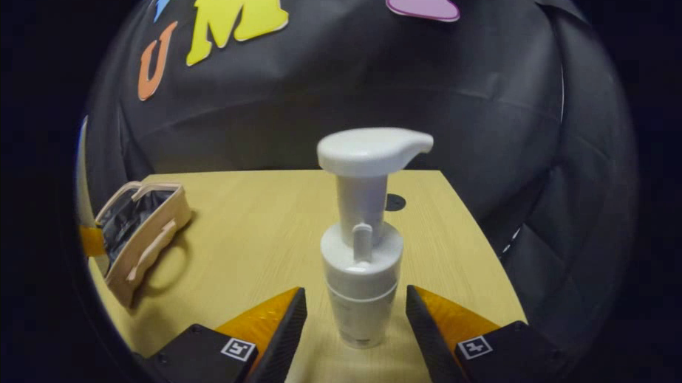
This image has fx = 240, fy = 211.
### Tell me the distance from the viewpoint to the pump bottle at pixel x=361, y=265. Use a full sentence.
The depth at the pump bottle at pixel x=361, y=265 is 11.1 cm.

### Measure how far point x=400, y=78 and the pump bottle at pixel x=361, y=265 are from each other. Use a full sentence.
The vector from point x=400, y=78 to the pump bottle at pixel x=361, y=265 has a length of 52.7 cm.

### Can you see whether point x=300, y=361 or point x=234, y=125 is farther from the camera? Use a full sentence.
Between point x=300, y=361 and point x=234, y=125, the object deeper in the scene is point x=234, y=125.

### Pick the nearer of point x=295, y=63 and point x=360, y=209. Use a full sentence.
Comparing how far point x=295, y=63 and point x=360, y=209 are from the camera, the nearer is point x=360, y=209.

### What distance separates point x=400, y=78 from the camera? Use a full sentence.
Point x=400, y=78 has a depth from the camera of 49.6 cm.

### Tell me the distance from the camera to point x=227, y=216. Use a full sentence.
In camera coordinates, point x=227, y=216 has a depth of 43.5 cm.

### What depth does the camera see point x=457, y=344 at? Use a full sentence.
Measured from the camera, point x=457, y=344 is 6.7 cm away.

